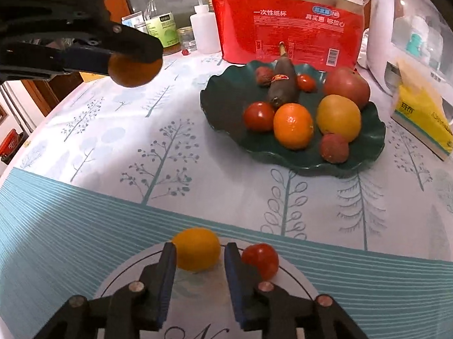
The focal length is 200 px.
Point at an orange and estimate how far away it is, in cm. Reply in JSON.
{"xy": [135, 68], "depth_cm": 10.4}
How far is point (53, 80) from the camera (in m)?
0.875
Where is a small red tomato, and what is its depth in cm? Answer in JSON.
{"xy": [260, 261], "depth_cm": 12.1}
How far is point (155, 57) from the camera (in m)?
0.102
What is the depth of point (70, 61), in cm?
9.5
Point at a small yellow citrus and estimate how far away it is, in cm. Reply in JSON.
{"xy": [196, 248], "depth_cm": 12.6}
